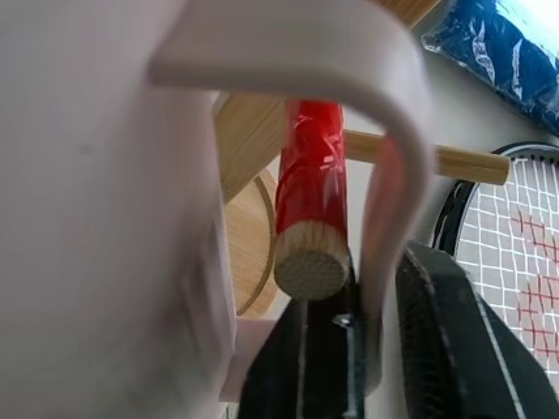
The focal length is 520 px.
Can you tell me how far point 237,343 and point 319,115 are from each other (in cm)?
5.5

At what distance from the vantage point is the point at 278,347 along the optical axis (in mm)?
68

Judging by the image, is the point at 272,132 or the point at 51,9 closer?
the point at 51,9

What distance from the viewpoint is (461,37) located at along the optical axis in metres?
0.368

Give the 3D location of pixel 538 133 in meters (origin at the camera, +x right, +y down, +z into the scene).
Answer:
(0.214, -0.063, 0.407)

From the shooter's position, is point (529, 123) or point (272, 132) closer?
point (272, 132)

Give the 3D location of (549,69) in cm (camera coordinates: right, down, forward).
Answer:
(21.4, -11.1, 39.0)

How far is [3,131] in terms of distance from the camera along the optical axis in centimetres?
5.7

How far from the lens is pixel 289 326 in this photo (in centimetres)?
7.1

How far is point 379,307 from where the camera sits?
3.29 inches

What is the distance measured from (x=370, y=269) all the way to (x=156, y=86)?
4.2 centimetres

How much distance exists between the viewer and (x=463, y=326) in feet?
0.219

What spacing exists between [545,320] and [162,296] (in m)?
0.299

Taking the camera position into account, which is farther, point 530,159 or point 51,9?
point 530,159

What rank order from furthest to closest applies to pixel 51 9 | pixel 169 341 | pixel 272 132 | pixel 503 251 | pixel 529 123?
pixel 529 123, pixel 503 251, pixel 272 132, pixel 169 341, pixel 51 9

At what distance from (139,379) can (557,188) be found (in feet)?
1.221

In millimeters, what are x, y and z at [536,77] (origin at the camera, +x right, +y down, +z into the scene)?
(203, -105, 390)

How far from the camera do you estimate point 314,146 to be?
0.311 feet

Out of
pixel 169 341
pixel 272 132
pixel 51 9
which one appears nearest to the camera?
pixel 51 9

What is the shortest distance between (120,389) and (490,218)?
0.284m

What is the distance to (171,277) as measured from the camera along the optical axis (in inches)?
3.11

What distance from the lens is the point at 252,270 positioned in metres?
0.247

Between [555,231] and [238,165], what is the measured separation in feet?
0.890
